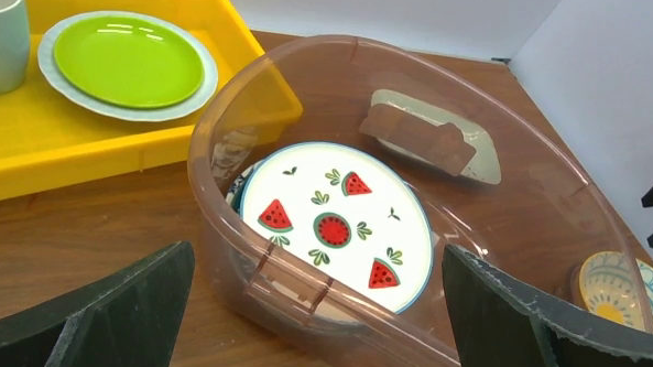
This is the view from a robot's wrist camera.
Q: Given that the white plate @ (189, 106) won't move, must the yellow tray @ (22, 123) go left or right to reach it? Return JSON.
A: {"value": "right"}
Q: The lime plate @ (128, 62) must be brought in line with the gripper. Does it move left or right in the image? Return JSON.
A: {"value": "right"}
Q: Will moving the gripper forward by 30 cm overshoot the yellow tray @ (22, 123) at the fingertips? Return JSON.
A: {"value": true}
